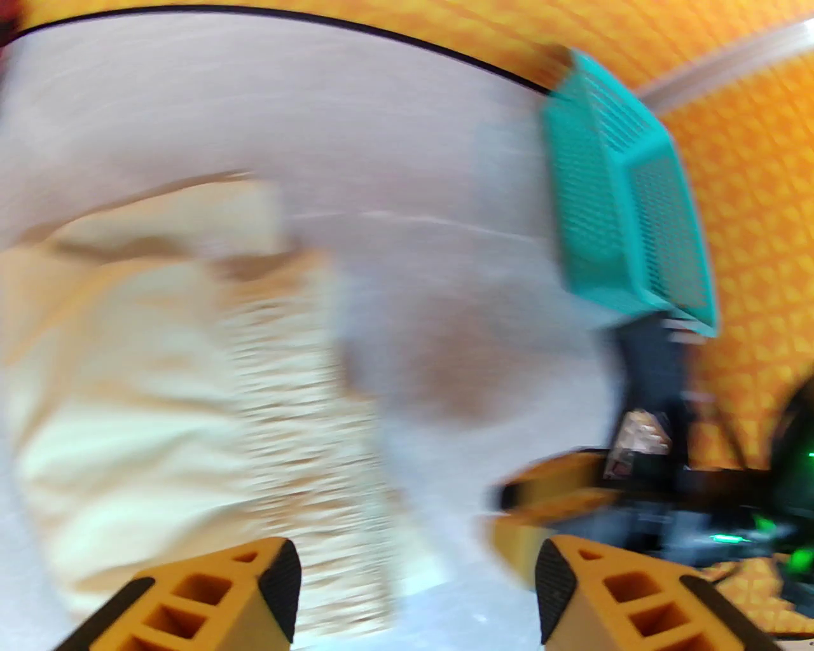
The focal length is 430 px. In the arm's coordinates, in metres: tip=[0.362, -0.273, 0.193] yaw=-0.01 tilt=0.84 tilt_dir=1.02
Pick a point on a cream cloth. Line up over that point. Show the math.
Cream cloth: pixel (159, 381)
Going straight down, the gripper lands at: (241, 467)
Offset right in the image ~ -0.053 m
Offset up in the image ~ 0.048 m
Image right, in the arm's axes = (cos(yaw), sin(yaw)) = (cos(-0.01), sin(-0.01)) = (1.000, -0.010)
Image up, in the arm's axes = (-sin(yaw), cos(yaw)) = (0.010, 1.000)
Move = offset right * image right + offset up * image up = -0.053 * (1.000, -0.010) + 0.048 * (0.010, 1.000) = (-0.053, 0.049) m
Goal = tip + move = (0.362, -0.273) + (-0.053, 0.049) = (0.309, -0.224) m
Distance to move = sqrt((-0.053)**2 + 0.049**2) = 0.072 m
Lined up to begin with (within 0.02 m)? 0.072 >= 0.02, so no
